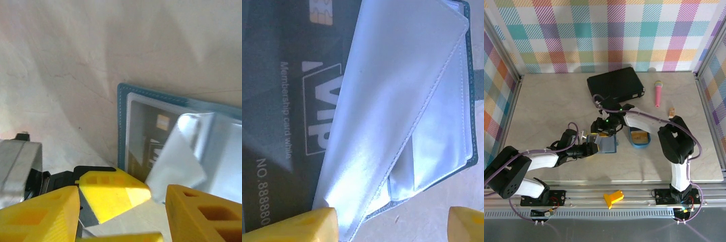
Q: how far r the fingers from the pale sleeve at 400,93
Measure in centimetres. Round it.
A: 4 cm
